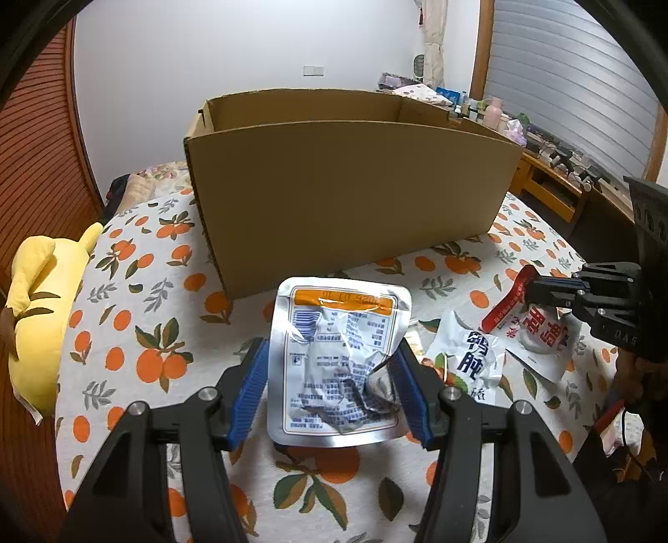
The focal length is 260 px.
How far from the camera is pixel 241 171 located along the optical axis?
0.119 metres

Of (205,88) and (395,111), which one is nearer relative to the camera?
(395,111)

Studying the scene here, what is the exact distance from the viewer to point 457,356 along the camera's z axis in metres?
0.145

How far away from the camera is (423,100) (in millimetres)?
1443

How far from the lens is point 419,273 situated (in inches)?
8.70

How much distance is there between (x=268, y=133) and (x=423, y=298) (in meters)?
0.166

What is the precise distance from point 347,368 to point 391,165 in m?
0.126

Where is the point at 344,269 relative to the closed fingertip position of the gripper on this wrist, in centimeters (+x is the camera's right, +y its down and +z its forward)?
(1.0, -4.2, 8.6)

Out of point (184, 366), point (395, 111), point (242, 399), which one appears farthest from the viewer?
point (395, 111)

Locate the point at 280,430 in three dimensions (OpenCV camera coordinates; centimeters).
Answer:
(-2.3, 6.8, 9.9)

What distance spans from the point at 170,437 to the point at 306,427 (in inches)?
2.34

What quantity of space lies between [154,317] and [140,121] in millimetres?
2021

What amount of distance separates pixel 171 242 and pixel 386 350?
239 mm

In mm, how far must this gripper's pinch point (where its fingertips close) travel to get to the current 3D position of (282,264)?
76

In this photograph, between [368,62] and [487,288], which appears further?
[368,62]

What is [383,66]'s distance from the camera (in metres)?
1.685

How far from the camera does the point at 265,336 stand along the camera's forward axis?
16.8cm

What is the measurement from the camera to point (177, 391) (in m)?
0.131

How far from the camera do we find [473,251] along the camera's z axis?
0.252 meters

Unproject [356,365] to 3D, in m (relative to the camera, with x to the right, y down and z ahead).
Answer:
(0.010, 0.038, 0.105)

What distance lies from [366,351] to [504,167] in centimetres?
23.5

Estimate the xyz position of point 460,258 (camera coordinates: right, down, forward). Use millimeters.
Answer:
(133, -20, 242)

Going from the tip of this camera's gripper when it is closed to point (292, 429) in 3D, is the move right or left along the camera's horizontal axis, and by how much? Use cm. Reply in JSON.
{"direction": "left", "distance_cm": 1.7}

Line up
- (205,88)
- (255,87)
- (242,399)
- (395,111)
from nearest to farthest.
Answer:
1. (242,399)
2. (395,111)
3. (205,88)
4. (255,87)

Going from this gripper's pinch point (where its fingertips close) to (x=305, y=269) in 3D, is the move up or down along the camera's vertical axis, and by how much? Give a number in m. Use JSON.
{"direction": "up", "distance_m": 0.041}

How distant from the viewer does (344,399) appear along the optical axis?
0.334 feet

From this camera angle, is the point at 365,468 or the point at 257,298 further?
the point at 257,298
